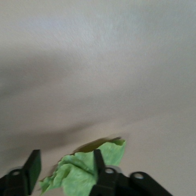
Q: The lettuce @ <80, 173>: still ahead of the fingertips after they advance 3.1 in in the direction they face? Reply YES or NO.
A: NO
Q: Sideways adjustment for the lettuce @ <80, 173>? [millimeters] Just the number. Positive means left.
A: -16
